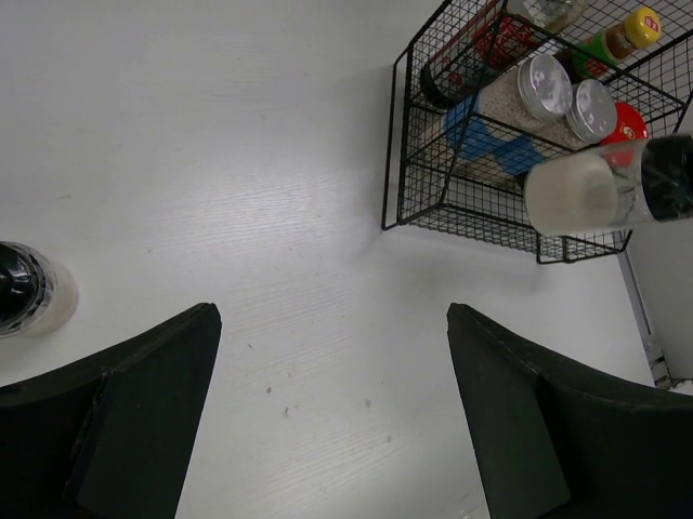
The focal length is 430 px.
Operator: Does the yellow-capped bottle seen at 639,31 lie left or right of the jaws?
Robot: It's right for the yellow-capped bottle seen at 639,31.
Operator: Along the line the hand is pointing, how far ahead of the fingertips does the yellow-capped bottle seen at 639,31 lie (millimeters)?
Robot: That'd be 308mm.
